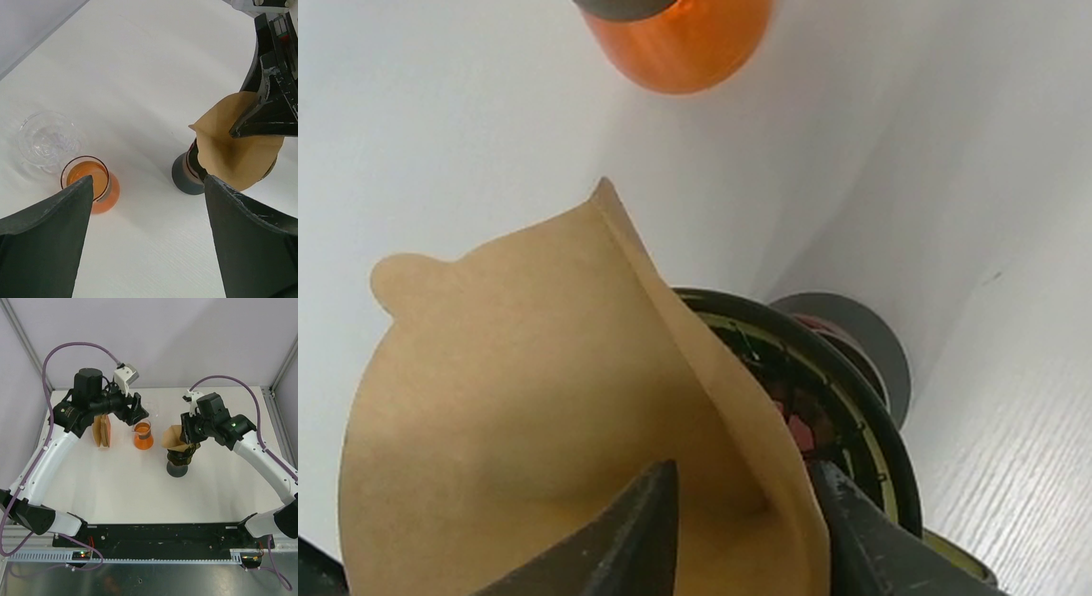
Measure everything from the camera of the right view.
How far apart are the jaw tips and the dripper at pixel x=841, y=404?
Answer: Approximately 0.028 meters.
